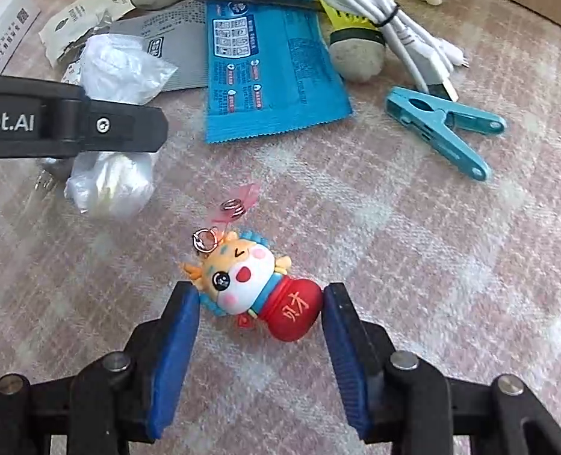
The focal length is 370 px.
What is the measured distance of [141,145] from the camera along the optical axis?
134 mm

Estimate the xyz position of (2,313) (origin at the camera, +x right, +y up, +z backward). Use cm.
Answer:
(-15.9, -5.4, -16.7)

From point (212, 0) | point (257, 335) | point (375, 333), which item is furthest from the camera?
point (212, 0)

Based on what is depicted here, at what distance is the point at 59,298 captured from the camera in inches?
6.41

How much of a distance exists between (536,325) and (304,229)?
106 mm

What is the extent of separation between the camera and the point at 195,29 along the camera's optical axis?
187 millimetres

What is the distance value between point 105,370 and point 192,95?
0.15 metres

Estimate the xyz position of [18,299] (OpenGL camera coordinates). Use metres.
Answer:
(-0.145, -0.044, -0.168)

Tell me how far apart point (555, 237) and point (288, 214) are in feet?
0.39

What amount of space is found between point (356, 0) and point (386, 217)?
87 millimetres

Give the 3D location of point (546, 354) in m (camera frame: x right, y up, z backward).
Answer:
(0.108, -0.054, -0.115)

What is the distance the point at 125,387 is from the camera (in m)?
0.07

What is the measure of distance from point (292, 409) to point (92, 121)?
12.7cm

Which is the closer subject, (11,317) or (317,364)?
(317,364)

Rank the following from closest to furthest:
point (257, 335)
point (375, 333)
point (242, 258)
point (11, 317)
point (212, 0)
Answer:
point (375, 333) → point (242, 258) → point (257, 335) → point (11, 317) → point (212, 0)

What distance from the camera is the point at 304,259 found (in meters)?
0.15

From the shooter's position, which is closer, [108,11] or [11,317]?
[11,317]

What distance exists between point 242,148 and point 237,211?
0.100ft

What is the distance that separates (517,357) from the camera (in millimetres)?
118

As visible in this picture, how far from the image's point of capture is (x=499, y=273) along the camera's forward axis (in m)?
0.13

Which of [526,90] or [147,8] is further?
[147,8]

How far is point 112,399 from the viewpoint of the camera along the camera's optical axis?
0.07m

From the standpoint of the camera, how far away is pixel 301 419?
0.423ft
